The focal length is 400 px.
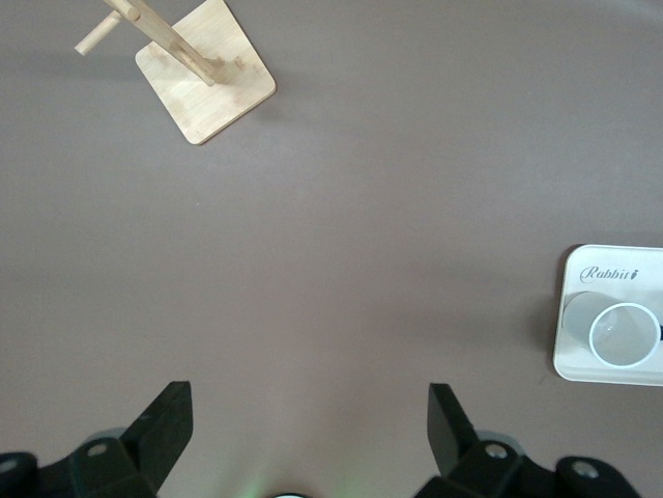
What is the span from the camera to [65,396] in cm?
69.0

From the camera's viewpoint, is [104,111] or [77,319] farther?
[77,319]

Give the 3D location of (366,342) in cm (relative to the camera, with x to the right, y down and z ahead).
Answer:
(5.1, 14.5, 65.4)

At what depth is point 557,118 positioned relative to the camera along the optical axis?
0.60m

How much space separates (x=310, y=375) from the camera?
666 millimetres

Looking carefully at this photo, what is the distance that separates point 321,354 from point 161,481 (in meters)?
0.54

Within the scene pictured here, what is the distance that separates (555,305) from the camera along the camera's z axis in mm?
634

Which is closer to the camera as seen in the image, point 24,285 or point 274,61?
point 274,61

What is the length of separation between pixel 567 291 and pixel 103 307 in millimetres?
754

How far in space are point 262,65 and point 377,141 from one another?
0.20 m

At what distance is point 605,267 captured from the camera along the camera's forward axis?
2.036ft

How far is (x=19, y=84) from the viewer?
62.3 centimetres

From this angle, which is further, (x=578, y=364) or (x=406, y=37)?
(x=578, y=364)

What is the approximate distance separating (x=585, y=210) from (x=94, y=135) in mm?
774

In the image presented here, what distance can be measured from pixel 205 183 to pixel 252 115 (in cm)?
12.8

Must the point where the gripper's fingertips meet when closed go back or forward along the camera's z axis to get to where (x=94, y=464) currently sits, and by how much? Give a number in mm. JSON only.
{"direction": "back", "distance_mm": 66}

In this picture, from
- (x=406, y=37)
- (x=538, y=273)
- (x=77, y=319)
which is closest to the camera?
(x=406, y=37)

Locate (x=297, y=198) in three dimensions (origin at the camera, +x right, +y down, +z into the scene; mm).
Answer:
(-58, -85, 628)

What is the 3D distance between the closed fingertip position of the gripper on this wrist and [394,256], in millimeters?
484

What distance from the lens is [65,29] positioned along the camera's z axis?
609mm

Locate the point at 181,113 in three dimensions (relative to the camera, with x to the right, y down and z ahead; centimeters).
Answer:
(-23.4, -21.4, 61.1)

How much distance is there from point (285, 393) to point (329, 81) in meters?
0.50

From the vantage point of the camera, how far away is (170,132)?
0.62 meters

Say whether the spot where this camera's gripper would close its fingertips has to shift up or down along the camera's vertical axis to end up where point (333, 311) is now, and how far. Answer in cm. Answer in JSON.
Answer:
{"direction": "down", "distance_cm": 3.2}

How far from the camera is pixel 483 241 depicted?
2.050 feet

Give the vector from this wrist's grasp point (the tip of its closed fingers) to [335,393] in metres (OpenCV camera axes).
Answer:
(0.011, 0.171, 0.504)

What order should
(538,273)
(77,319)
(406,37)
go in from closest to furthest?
1. (406,37)
2. (538,273)
3. (77,319)
